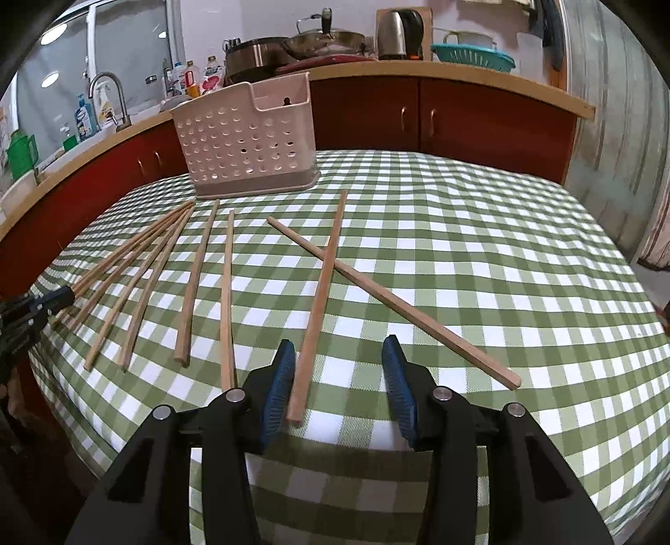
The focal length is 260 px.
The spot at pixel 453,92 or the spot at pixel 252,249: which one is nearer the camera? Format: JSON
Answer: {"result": "spot at pixel 252,249"}
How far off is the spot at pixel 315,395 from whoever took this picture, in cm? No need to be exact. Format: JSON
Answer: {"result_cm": 12}
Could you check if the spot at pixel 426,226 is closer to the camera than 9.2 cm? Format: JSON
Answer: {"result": false}
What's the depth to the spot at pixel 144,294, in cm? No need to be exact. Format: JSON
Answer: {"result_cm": 17}
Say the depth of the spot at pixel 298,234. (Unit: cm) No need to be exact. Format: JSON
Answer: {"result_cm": 22}
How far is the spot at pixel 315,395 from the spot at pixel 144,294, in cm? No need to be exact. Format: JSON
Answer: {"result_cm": 17}
